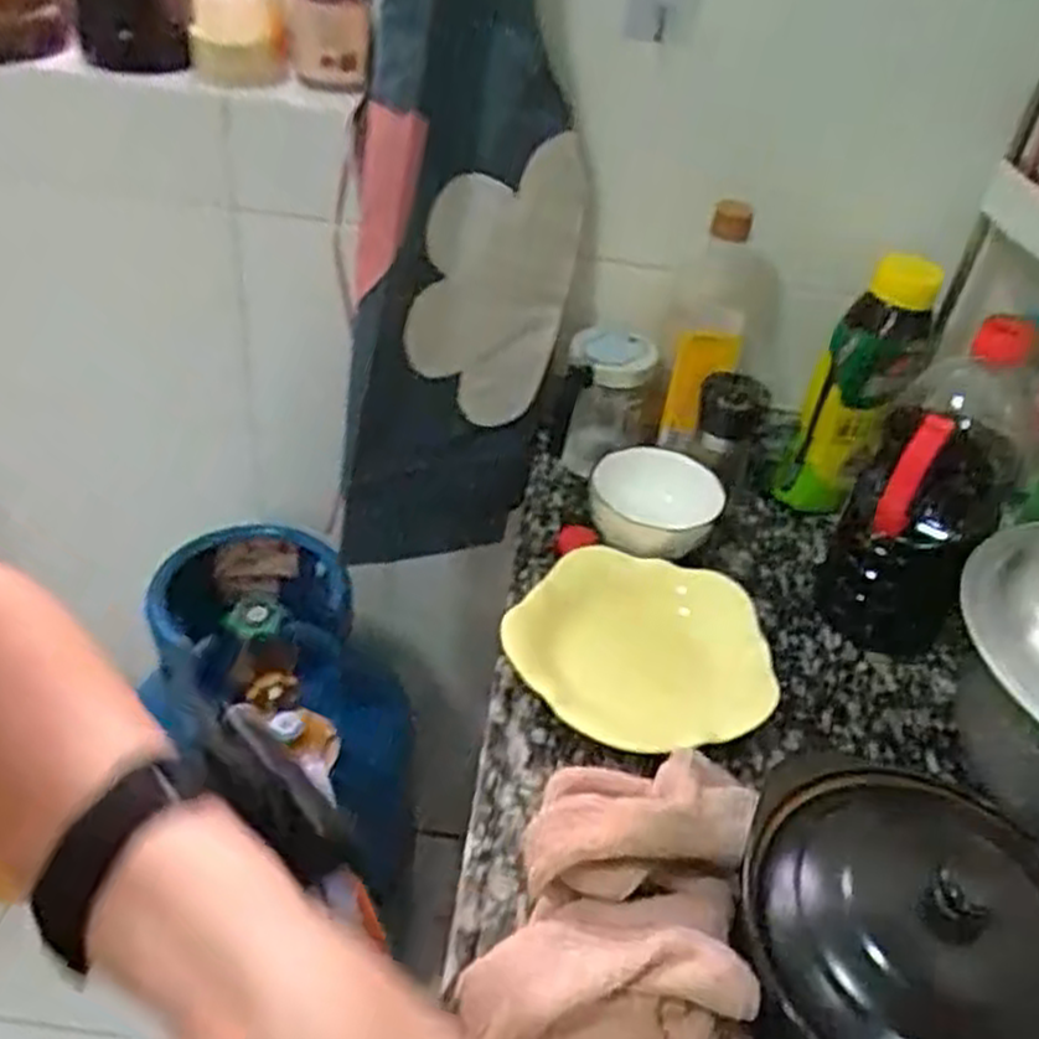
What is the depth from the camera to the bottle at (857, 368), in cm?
87.5
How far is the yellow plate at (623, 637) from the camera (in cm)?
73.6
